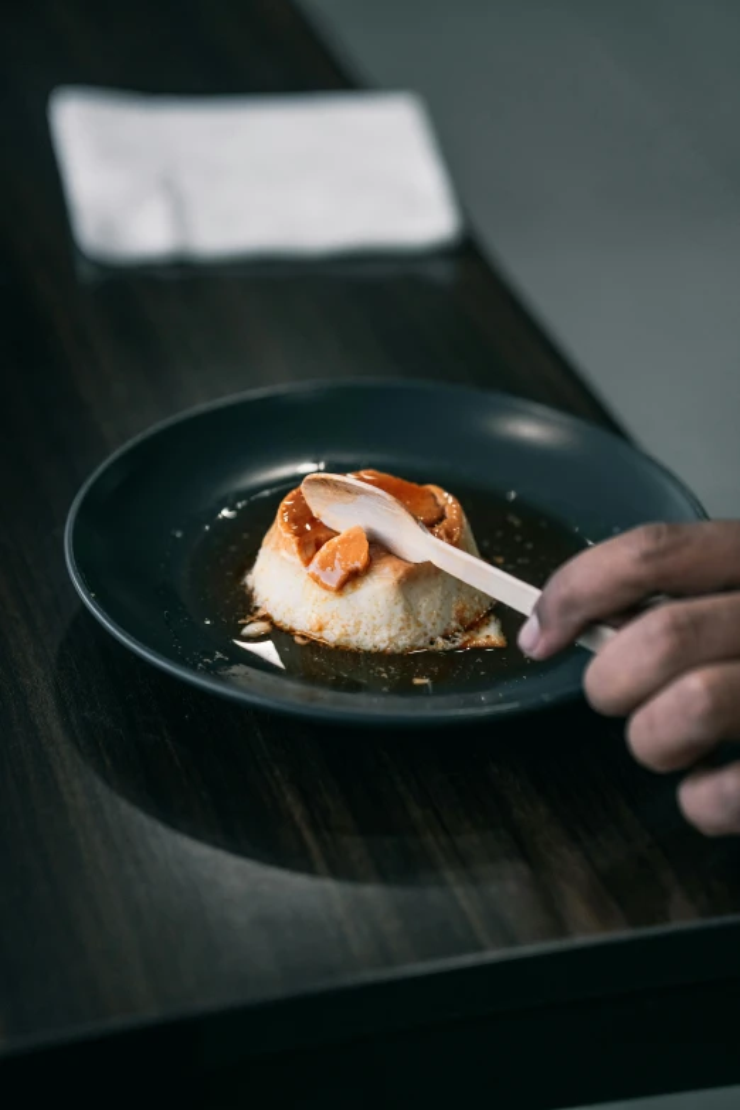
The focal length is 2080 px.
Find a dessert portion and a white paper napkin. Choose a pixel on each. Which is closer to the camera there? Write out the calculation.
Dessert portion: pixel (369, 579), depth: about 62.3 cm
White paper napkin: pixel (250, 176), depth: about 91.1 cm
Depths: 62.3 < 91.1
Closer: dessert portion
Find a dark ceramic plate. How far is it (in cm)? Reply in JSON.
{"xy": [264, 450], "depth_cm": 70.1}
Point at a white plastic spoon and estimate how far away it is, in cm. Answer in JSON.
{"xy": [420, 542], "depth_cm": 61.5}
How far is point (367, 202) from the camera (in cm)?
89.6
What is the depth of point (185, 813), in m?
0.552
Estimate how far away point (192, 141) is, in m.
0.932
